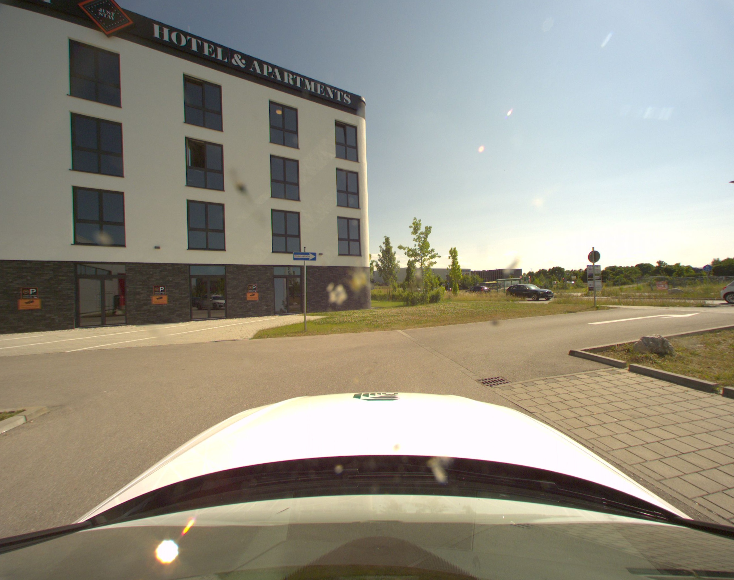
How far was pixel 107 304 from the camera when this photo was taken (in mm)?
12614

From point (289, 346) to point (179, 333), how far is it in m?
5.52

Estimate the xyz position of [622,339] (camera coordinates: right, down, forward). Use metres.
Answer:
(6.17, 1.23, 6.76)

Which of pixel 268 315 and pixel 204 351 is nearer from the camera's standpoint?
pixel 204 351

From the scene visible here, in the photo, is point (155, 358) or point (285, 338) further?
point (285, 338)

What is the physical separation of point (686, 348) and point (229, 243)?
56.3ft

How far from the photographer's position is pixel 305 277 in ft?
54.5

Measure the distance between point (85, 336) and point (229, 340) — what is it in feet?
20.4

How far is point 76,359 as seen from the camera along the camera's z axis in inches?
248

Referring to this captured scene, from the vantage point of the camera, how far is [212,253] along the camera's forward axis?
14.4m

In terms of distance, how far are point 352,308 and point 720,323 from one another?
1529 centimetres

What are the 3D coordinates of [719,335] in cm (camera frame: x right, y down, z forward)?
(814, 109, 644)

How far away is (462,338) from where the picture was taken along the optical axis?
7.87m

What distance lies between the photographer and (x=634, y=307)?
12988 mm

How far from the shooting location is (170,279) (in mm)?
13417

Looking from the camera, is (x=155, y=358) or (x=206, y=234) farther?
(x=206, y=234)

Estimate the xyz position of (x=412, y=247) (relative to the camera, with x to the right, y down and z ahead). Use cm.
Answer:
(320, -319, 2196)

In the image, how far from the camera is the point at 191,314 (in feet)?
46.0

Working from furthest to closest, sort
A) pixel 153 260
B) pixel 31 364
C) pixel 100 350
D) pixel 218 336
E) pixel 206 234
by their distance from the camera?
pixel 206 234
pixel 153 260
pixel 218 336
pixel 100 350
pixel 31 364

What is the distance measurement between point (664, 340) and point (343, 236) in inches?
618

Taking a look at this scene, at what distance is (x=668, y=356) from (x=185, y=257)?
687 inches

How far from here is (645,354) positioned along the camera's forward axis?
512 centimetres

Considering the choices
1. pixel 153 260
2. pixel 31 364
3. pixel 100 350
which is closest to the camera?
pixel 31 364
